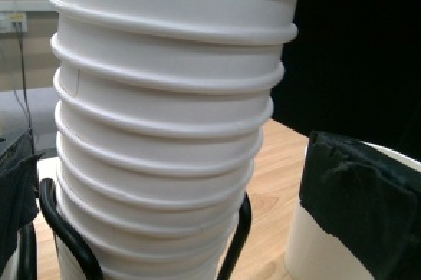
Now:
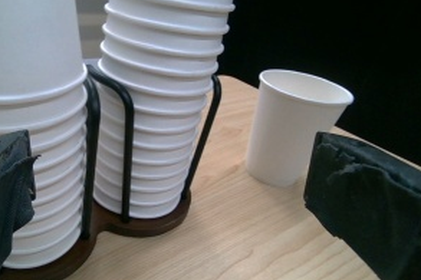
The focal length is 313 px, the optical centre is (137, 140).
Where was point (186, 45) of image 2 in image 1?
[184, 190]
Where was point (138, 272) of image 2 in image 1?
out of view
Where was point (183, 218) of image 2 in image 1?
out of view
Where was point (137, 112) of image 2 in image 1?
[111, 276]
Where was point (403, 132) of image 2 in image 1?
out of view
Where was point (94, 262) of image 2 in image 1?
out of view
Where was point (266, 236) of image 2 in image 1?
out of view
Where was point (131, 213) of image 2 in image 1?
out of view
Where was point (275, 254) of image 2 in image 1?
out of view
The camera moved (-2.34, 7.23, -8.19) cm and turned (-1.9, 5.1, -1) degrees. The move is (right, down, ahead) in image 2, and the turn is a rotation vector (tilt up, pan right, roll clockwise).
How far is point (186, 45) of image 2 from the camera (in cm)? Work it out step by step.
Match in image 1: (184, 190)
Lens distortion: small
With the camera's turn undone = (184, 190) rotated by (1.9, -5.1, 1) degrees = (155, 180)
Parallax in y = 180 - 45 = 135 px
Pixels from centre = 180 - 140 = 40 px
Depth = (focal length · move down - pixels from centre · move ahead) / parallax = (313 · 7.23 - 40 · (-8.19)) / 135 = (2262.99 - (-327.6)) / 135 = 2590.59 / 135 = 19.2 cm
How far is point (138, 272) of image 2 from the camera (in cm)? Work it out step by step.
Match in image 1: out of view, so can't triangulate
Estimated depth ≈ 23.5 cm
